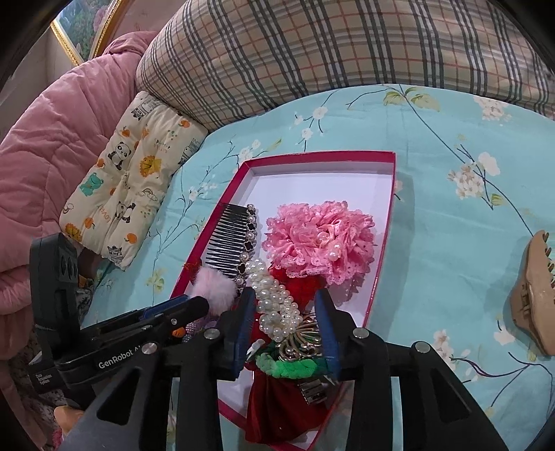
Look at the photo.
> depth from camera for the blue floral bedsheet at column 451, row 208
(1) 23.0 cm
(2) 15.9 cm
2
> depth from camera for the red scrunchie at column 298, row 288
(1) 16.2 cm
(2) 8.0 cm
1
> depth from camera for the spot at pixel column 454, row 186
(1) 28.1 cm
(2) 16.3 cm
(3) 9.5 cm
2
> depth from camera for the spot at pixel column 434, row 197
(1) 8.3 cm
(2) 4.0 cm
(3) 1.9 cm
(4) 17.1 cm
4
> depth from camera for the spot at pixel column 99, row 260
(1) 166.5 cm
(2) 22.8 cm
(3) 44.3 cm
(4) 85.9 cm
3
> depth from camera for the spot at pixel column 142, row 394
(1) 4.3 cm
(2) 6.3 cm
1
